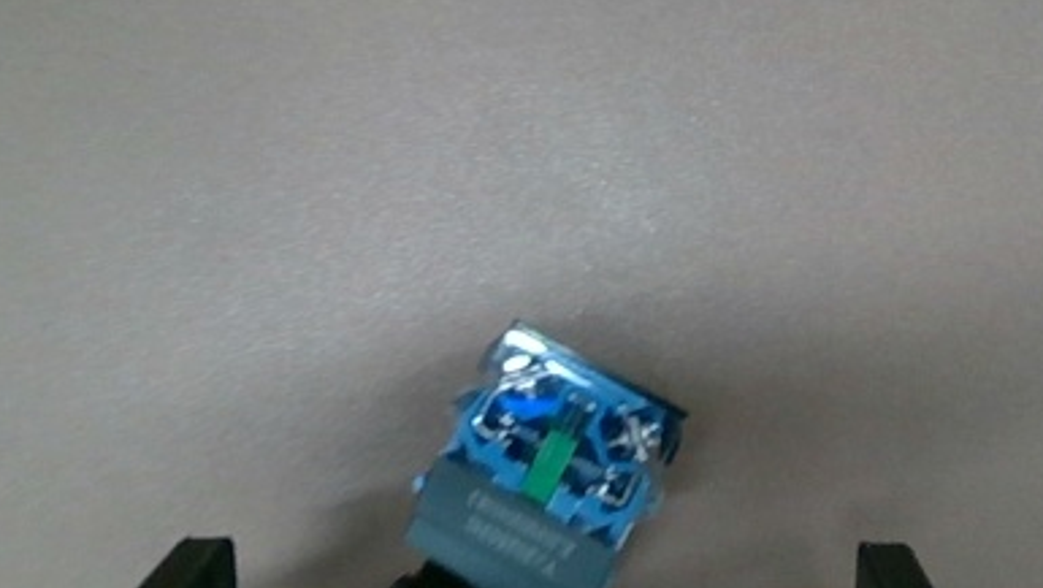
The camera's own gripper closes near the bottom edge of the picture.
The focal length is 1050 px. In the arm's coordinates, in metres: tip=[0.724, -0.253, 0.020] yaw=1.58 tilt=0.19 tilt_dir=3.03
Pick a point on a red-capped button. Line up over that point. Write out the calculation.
Red-capped button: at (543, 516)
Where the gripper would land: (550, 561)
Gap right in the picture ≈ -0.001 m
Gap up in the picture ≈ 0.007 m
Picture right, in the arm's axes = (cos(yaw), sin(yaw)) = (cos(1.58), sin(1.58)) = (-0.009, 1.000)
Picture up, in the arm's axes = (-sin(yaw), cos(yaw)) = (-1.000, -0.009)
Move = gap right × picture right + gap up × picture up = -0.001 × (-0.009, 1.000) + 0.007 × (-1.000, -0.009) = (-0.007, -0.001) m
Goal = tip + move = (0.724, -0.253) + (-0.007, -0.001) = (0.717, -0.254) m
Length of the move = √((-0.007)² + (-0.001)²) = 0.007 m
Lined up to begin with (within 0.02 m)? 0.007 < 0.02, so yes
